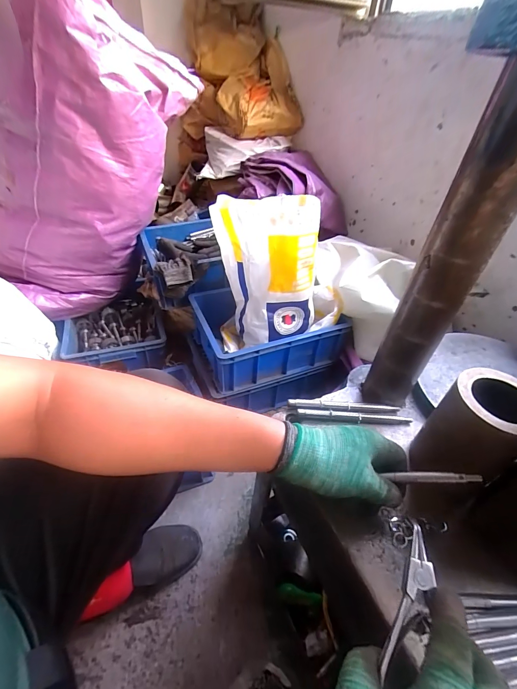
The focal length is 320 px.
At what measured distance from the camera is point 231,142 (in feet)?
4.205

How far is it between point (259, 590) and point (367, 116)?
1.410 metres

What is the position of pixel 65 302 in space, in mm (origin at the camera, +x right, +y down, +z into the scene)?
(-587, -128, 969)

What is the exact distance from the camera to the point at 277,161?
1.078 meters

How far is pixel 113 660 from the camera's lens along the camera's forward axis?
0.572m

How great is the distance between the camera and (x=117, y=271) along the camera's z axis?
101.4 cm

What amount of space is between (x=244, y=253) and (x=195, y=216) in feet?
2.483

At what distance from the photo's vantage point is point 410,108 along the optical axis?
37.58 inches

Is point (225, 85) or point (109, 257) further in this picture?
point (225, 85)

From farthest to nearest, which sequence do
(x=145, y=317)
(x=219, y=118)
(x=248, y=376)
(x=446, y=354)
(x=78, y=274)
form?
(x=219, y=118) > (x=145, y=317) > (x=78, y=274) > (x=248, y=376) > (x=446, y=354)

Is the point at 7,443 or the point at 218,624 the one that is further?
the point at 218,624

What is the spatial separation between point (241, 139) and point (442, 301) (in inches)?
49.04

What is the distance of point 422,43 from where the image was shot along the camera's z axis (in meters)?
0.816

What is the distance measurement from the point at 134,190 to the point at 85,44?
285 millimetres

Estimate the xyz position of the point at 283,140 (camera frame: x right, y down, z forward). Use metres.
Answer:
(0.100, -0.806, 1.261)

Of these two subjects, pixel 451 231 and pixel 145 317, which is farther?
pixel 145 317

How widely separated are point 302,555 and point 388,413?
0.390 meters

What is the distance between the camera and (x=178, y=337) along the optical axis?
1004mm

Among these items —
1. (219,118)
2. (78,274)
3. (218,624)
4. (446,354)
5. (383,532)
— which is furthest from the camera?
(219,118)

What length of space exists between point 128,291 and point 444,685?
1199 millimetres

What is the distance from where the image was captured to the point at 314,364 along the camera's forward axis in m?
0.940

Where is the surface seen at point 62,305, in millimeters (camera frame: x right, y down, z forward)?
(-594, -120, 971)

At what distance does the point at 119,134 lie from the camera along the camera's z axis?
2.481ft
